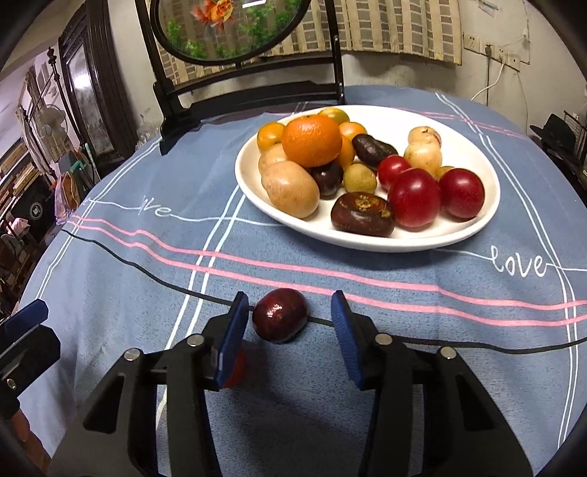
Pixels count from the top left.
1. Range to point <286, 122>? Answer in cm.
26 cm or so.
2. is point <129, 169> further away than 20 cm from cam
yep
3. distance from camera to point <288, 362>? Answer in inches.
Maybe 4 in.
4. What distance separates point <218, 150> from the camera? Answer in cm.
It's roughly 29 cm from the lens.
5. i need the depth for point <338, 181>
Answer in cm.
Somewhere near 17 cm.
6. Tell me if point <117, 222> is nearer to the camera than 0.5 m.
yep
